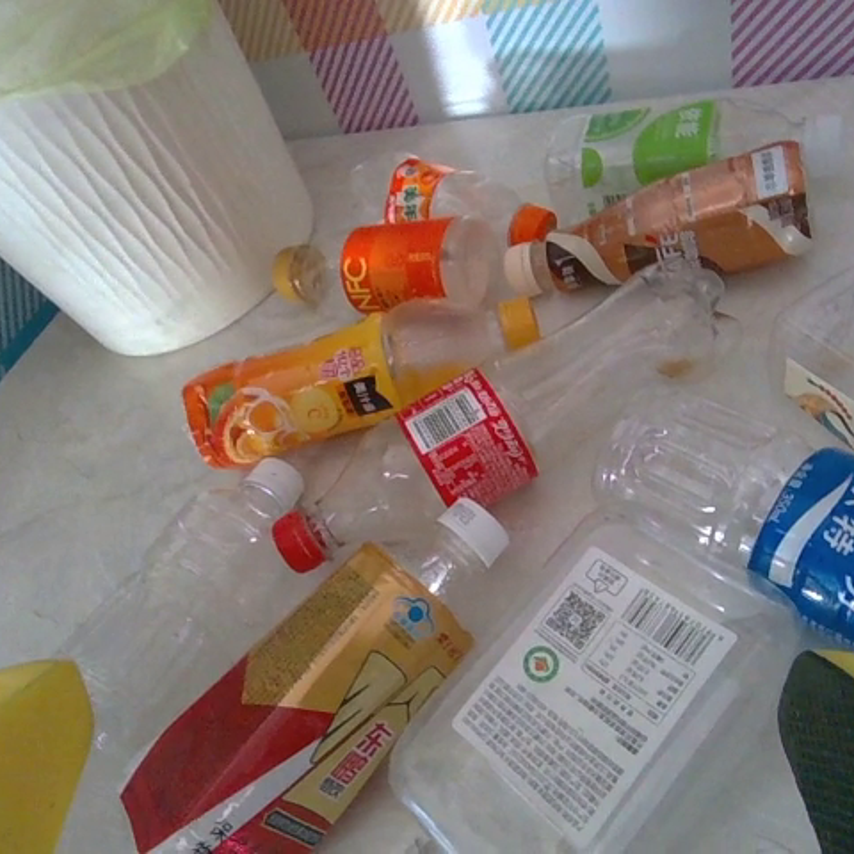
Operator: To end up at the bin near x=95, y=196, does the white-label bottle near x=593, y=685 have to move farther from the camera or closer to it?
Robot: farther
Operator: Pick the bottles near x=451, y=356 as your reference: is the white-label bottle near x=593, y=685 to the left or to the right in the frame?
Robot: right
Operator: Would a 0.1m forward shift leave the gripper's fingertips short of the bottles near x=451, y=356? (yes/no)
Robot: yes
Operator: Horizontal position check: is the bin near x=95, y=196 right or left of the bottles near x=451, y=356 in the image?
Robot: left
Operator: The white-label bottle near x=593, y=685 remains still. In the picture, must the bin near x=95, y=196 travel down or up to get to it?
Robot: down
